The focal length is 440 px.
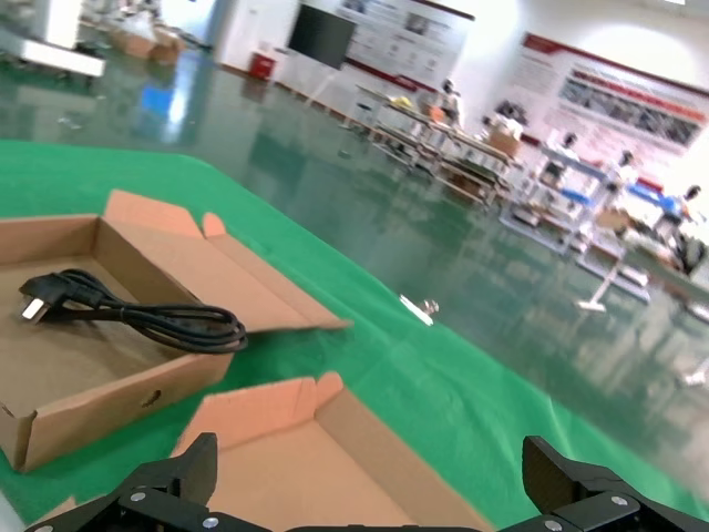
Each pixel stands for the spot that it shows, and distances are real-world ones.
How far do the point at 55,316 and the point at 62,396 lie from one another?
0.097 meters

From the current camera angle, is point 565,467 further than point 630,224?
No

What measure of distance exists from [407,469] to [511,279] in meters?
3.124

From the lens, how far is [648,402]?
2365 millimetres

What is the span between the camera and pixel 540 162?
496.4 centimetres

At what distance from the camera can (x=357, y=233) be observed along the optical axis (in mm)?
3030

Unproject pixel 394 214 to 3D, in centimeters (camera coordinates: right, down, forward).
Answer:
(32.0, -45.2, 365.9)

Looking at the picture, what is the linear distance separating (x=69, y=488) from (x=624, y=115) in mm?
5533

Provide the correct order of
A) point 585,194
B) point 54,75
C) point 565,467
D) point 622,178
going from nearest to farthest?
point 565,467, point 54,75, point 622,178, point 585,194

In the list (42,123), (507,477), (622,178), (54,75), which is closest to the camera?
(507,477)

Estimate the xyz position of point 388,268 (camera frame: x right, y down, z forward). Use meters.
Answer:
(0.196, 0.003, 2.713)

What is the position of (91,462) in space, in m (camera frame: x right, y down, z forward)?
(-0.190, 0.140, 0.308)

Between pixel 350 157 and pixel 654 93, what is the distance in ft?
10.554

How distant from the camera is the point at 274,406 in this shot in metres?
0.376

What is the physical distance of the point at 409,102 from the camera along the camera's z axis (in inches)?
220.27

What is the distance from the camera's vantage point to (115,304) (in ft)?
1.317

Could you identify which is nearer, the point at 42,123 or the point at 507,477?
the point at 507,477

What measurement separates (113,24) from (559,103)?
5.041 metres

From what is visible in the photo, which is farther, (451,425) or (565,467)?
(451,425)

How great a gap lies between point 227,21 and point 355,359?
6.568 metres

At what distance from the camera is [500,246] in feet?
12.902

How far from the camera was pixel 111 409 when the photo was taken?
12.53 inches

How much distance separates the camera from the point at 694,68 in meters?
4.282
